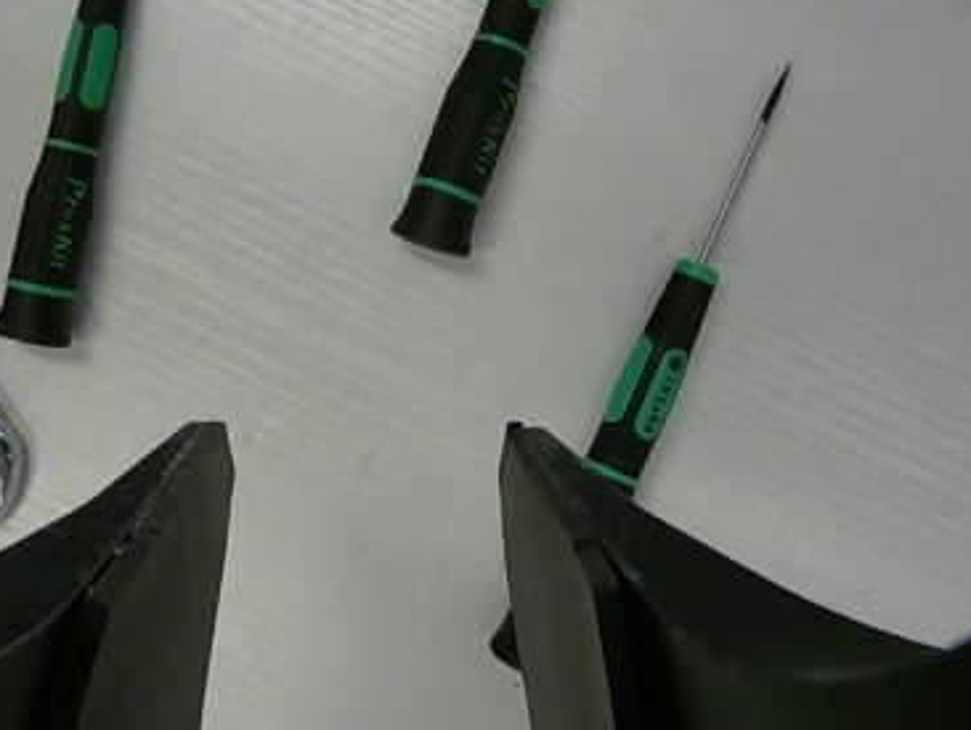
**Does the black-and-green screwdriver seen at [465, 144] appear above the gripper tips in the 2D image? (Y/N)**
Y

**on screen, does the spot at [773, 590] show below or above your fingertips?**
below

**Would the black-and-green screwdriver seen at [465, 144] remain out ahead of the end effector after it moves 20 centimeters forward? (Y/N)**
N

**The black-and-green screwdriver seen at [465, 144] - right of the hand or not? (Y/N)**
Y

